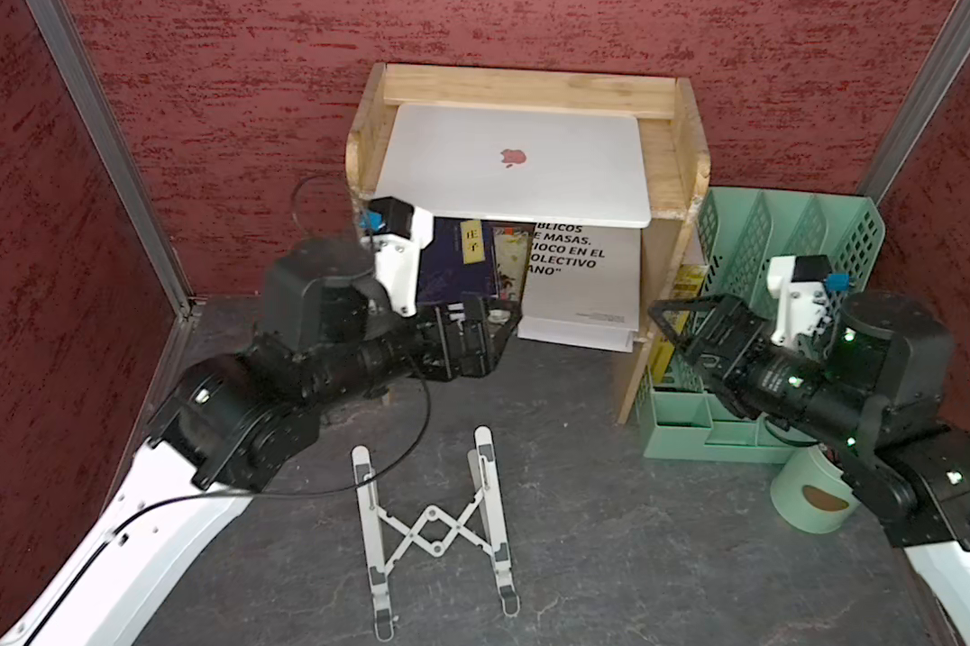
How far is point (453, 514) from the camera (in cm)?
88.8
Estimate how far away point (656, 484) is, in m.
0.996
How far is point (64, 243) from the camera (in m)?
0.909
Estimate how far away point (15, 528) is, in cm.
81.8
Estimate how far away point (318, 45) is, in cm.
89.1
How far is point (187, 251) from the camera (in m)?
1.185
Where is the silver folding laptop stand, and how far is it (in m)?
(434, 530), 0.880 m
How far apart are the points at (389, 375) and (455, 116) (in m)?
0.461
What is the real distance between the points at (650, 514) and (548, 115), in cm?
57.8
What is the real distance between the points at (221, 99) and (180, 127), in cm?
8.7
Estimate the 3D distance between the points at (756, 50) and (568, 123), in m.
0.312
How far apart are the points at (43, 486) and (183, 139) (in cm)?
54.5
